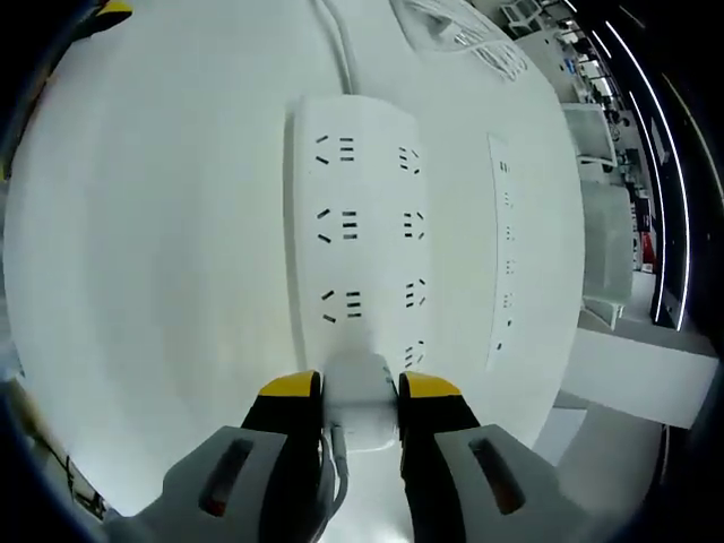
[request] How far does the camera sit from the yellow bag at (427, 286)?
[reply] Can't see any yellow bag
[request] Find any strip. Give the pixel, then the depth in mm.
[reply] (362, 214), 134mm
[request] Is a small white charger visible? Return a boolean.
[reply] True
